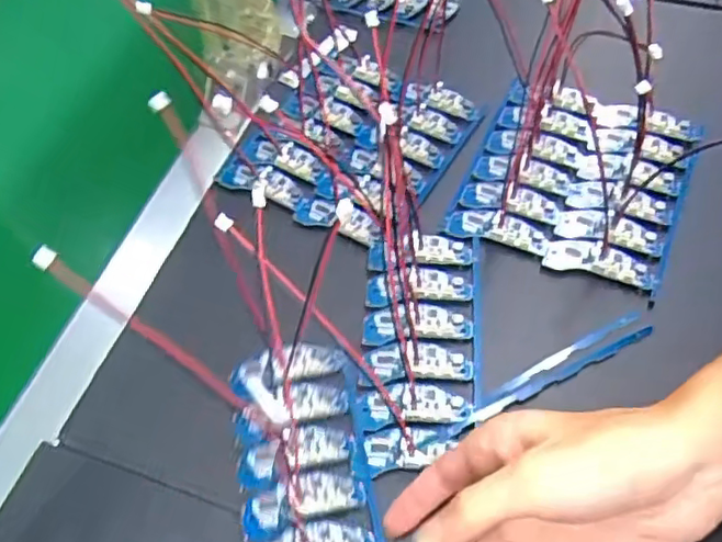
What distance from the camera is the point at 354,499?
35.1cm

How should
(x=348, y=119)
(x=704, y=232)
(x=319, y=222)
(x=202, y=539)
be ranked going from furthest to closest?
(x=348, y=119) → (x=319, y=222) → (x=704, y=232) → (x=202, y=539)

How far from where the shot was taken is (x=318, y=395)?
0.383 m

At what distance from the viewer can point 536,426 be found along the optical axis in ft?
0.957

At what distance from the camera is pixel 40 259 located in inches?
11.25

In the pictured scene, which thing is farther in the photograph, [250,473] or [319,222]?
[319,222]

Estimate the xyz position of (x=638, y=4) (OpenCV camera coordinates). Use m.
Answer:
(0.233, -0.224, 0.565)

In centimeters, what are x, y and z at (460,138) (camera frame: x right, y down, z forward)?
(7.1, -9.5, 48.0)

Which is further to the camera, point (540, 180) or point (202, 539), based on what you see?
point (540, 180)

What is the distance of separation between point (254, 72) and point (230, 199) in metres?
0.100

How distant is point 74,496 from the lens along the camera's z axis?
0.375m

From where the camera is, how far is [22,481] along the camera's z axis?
1.248ft

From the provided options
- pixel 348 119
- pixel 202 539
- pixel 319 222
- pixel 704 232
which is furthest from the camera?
pixel 348 119

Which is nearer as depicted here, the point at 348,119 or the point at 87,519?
the point at 87,519

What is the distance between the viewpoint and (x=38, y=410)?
41.2 cm

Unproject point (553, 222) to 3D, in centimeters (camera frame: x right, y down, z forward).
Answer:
(12.6, -3.2, 44.0)

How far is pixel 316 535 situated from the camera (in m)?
0.340

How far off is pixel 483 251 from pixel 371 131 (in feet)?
0.420

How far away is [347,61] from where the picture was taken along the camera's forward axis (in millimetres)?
524

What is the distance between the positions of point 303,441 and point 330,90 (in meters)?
0.273

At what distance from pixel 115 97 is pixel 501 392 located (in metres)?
0.998

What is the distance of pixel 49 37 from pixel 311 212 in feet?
2.710
